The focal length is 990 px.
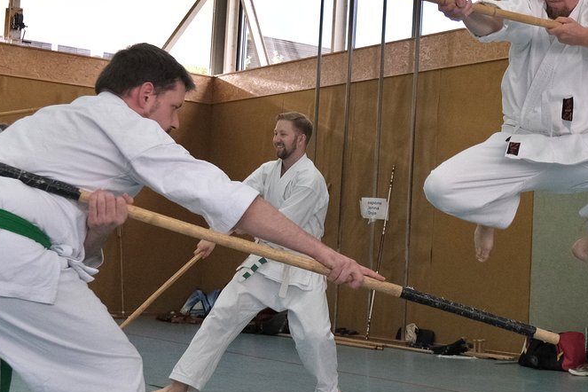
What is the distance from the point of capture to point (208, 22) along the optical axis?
1500cm

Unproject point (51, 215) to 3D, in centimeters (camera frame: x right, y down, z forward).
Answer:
(-67, 6, 281)

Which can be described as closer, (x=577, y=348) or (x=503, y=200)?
(x=503, y=200)

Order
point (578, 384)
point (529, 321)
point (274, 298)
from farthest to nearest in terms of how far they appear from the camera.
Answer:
point (529, 321)
point (578, 384)
point (274, 298)

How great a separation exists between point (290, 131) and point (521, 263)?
14.2ft

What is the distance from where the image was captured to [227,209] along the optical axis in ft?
9.18

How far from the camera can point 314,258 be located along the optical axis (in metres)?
3.01

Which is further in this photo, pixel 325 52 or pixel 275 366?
pixel 325 52

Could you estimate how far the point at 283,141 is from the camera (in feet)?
21.3

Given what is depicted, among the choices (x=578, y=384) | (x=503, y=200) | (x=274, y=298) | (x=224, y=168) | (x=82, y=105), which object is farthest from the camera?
(x=224, y=168)

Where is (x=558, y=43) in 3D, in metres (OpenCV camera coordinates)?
(1.20, -0.69, 4.41)

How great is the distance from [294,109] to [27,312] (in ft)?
34.9

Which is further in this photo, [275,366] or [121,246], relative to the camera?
[121,246]

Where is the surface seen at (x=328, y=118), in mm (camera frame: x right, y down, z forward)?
(441, -982, 12550)

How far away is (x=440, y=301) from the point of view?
10.7ft

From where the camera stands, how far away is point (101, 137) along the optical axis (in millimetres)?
2867

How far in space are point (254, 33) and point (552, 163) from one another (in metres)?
10.4

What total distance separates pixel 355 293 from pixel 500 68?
133 inches

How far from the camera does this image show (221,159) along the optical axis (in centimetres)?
1459

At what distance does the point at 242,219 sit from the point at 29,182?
58 cm

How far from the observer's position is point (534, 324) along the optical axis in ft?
32.2

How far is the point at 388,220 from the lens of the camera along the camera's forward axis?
453 inches

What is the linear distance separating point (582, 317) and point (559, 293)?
0.37m
